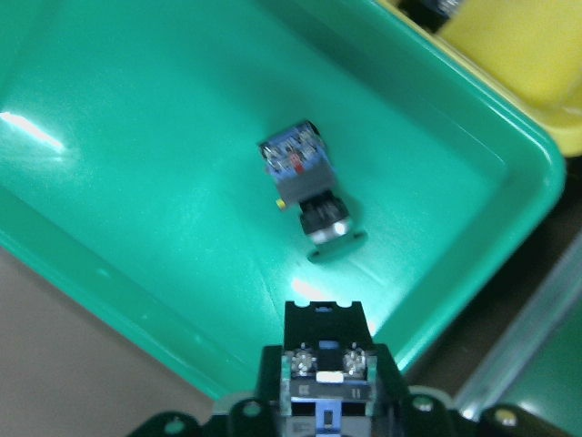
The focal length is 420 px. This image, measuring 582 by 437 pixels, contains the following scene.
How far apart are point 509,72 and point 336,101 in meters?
0.103

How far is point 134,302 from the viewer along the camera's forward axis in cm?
28.4

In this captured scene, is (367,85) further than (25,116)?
No

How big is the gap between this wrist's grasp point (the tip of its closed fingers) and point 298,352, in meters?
0.036

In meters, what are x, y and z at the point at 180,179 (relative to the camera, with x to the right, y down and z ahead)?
(-0.073, -0.025, 0.276)

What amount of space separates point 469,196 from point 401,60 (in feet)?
0.302

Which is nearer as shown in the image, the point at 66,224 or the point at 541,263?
the point at 541,263

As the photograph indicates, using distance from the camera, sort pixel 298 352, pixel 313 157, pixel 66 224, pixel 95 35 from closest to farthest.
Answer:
pixel 298 352
pixel 313 157
pixel 95 35
pixel 66 224

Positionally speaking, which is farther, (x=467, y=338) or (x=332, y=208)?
(x=467, y=338)

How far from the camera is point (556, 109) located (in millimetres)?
248

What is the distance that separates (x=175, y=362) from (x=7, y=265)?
141 millimetres

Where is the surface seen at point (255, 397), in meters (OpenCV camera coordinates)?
(-0.010, 0.048, 0.113)

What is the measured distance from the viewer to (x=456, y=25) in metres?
0.249

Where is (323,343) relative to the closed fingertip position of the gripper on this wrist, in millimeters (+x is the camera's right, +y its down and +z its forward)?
(-2, -18, -27)

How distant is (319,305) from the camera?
0.501ft

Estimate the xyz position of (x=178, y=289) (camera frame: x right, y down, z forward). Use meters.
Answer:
(-0.078, 0.048, 0.290)

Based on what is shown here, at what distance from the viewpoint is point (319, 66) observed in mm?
254

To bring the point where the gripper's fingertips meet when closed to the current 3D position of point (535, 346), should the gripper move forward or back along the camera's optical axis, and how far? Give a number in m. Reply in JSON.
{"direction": "forward", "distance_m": 0.050}

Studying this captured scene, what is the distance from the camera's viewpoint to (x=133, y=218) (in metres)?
0.283

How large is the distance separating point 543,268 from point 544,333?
69 millimetres

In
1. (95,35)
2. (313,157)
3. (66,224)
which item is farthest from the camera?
(66,224)

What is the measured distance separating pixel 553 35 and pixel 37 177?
13.20 inches

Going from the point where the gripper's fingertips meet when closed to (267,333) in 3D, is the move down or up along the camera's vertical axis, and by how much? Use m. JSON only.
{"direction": "down", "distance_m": 0.021}

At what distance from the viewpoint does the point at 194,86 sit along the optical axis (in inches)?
10.36

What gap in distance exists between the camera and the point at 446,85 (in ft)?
0.748

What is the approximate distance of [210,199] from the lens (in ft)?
0.908

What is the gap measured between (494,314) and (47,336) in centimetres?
31.3
